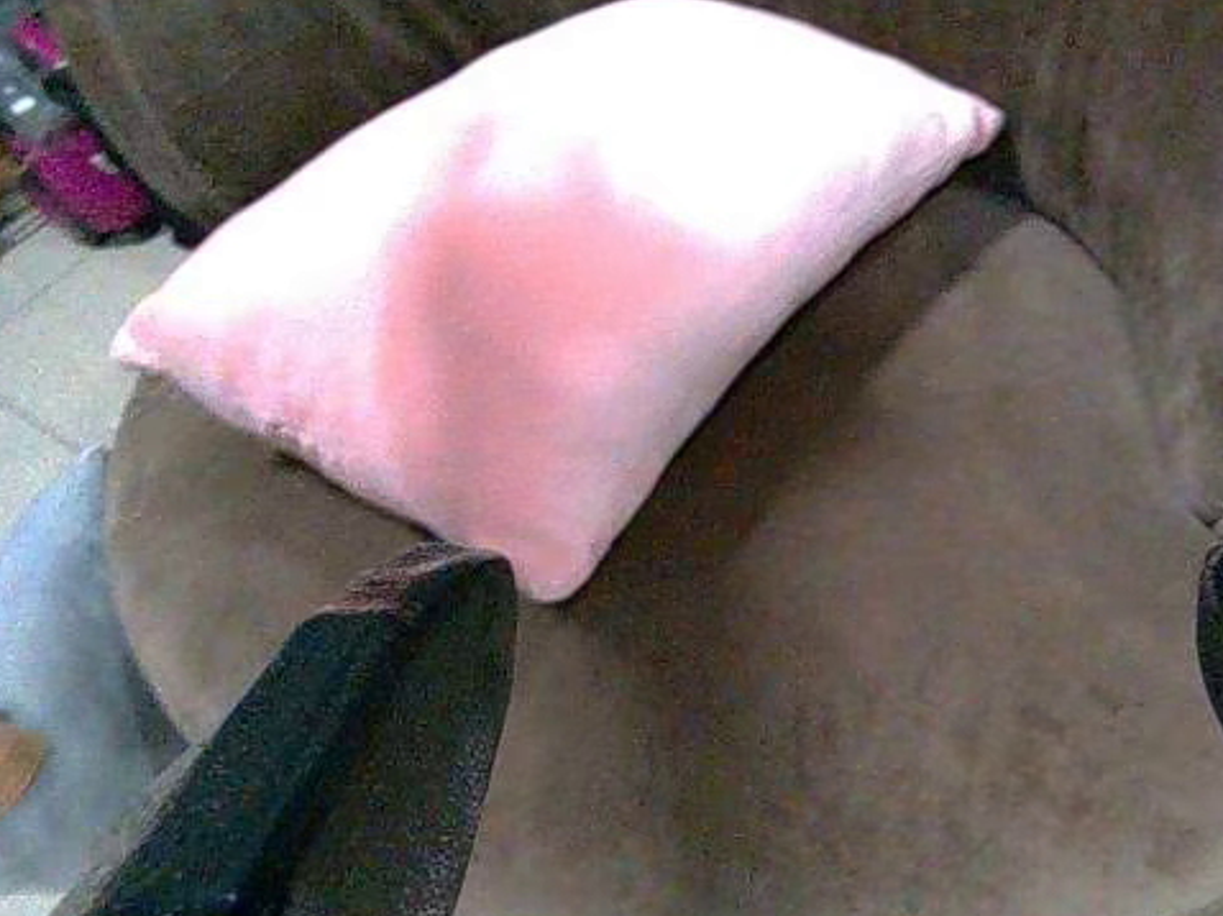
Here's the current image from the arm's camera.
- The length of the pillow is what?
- Around 12.8 inches, longest side.
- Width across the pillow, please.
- About 8.5 inches across.
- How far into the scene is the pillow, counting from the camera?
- It's roughly 18.0 inches from the lens.
